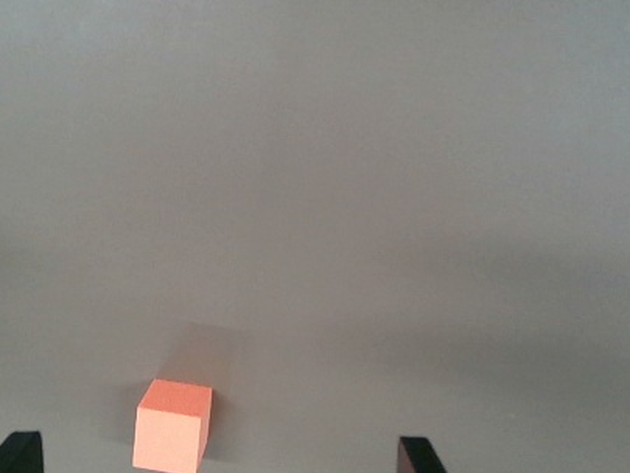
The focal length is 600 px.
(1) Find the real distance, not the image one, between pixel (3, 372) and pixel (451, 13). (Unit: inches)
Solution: 21.7 inches
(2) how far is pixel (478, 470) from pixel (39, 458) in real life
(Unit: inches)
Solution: 21.6 inches
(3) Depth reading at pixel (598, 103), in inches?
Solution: 20.8 inches
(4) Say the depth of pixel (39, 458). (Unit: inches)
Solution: 5.9 inches
